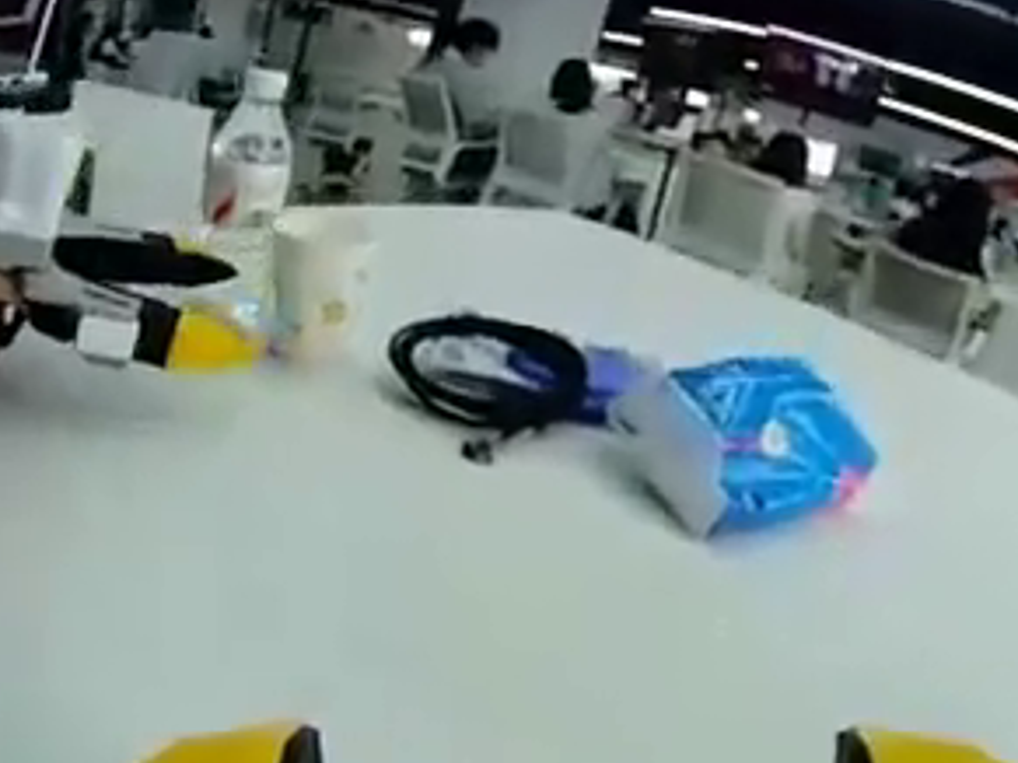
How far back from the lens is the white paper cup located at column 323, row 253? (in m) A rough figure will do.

about 0.44 m

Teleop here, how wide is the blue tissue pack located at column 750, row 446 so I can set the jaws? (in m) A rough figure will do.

about 0.10 m

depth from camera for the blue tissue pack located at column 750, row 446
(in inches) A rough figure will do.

about 16 in

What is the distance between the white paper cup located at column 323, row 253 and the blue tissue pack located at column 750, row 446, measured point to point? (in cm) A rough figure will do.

about 28 cm

